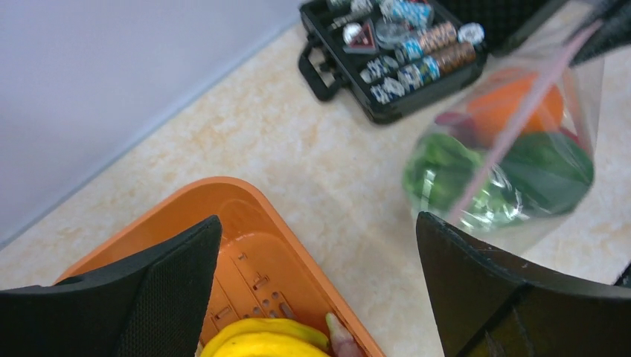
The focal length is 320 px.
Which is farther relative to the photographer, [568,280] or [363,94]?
[363,94]

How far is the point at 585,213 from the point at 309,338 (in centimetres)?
39.9

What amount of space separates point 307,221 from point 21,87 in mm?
480

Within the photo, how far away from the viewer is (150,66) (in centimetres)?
59.1

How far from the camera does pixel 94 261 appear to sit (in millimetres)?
344

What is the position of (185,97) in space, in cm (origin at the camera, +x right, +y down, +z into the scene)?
(-28.3, -17.1, 67.0)

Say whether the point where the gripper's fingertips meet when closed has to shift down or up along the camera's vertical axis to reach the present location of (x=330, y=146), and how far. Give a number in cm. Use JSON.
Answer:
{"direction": "up", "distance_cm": 7.3}

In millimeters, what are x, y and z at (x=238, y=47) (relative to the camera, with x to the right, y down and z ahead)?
(-177, -283, 689)

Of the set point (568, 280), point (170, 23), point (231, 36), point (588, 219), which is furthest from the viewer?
point (231, 36)

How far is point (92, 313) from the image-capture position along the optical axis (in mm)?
63

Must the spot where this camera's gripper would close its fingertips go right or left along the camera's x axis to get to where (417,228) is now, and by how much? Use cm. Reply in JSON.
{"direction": "right", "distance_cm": 4.4}

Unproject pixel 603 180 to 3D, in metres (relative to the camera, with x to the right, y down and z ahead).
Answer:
(0.396, 0.002, 0.444)

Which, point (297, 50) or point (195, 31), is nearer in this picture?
point (195, 31)

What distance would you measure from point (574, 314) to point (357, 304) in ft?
1.309

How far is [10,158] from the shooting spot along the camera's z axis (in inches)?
20.84

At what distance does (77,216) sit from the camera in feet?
1.910

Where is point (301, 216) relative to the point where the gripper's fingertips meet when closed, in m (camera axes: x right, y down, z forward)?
(-0.030, 0.039, 0.352)

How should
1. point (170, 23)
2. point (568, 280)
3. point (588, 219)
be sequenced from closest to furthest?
point (568, 280)
point (588, 219)
point (170, 23)

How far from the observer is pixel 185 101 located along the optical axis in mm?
670

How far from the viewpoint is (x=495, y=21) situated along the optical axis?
0.530 metres

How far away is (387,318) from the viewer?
1.362 ft

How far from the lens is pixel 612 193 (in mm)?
435

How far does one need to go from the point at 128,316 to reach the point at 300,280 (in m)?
0.378

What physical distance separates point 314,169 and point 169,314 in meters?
0.445

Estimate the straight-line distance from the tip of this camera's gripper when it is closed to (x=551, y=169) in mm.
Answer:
159

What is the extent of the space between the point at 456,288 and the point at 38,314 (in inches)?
4.15
